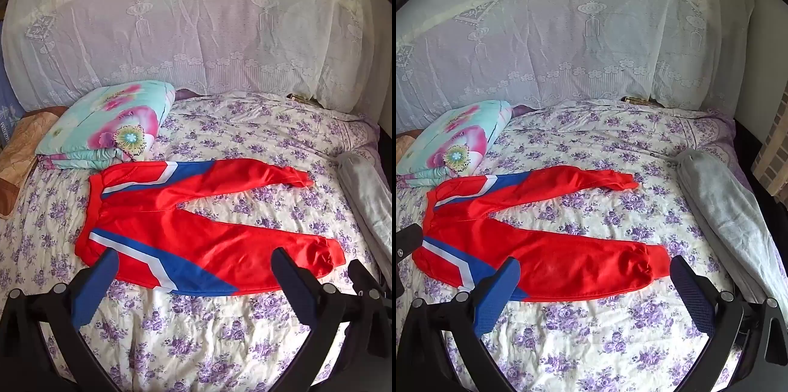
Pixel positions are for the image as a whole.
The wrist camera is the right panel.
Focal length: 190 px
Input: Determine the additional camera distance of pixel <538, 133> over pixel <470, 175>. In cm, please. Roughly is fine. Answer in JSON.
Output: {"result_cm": 18}
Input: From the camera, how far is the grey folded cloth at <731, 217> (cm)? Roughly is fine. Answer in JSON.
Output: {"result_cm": 40}
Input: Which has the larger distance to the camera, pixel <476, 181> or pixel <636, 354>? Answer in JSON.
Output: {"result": "pixel <476, 181>"}
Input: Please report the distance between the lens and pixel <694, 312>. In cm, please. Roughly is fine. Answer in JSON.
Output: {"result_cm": 7}
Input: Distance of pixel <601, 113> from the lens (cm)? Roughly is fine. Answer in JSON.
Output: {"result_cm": 65}
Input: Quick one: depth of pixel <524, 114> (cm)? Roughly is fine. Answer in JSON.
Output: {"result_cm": 74}
